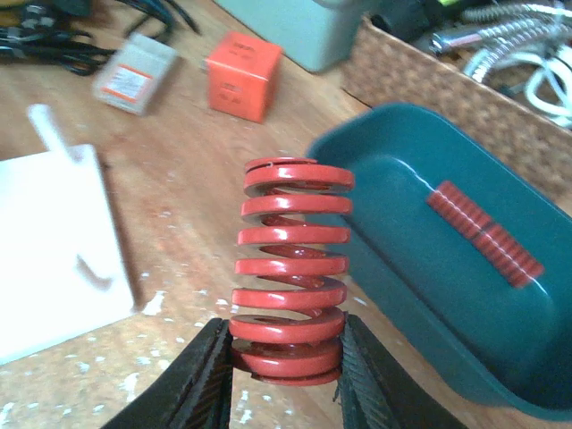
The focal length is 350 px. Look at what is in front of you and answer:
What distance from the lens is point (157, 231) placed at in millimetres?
284

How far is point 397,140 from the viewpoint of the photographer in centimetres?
35.1

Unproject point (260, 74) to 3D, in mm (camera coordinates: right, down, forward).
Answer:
(-21, -127, 319)

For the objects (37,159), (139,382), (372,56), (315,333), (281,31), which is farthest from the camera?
(281,31)

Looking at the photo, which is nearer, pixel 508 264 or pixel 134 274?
pixel 134 274

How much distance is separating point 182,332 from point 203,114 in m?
0.221

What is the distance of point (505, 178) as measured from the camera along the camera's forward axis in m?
0.299

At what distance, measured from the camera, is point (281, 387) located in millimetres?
236

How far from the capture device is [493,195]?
314mm

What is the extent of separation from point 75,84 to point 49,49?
0.043m

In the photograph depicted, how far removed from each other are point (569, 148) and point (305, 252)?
32.6cm

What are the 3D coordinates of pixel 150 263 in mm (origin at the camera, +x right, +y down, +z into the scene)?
(-103, 39, 269)

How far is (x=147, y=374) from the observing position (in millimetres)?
228

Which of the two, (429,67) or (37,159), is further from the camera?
(429,67)

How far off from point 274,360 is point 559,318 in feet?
1.045

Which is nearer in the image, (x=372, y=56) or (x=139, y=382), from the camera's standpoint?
(x=139, y=382)

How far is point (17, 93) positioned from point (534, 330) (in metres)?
0.520

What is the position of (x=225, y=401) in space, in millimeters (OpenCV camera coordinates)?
(-14, 46, 84)

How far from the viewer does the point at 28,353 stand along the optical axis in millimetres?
223

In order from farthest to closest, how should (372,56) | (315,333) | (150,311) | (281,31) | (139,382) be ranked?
(281,31) → (372,56) → (150,311) → (139,382) → (315,333)

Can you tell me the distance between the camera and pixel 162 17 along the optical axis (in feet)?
1.393

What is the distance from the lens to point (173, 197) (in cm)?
30.5

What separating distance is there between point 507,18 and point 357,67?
14.4cm
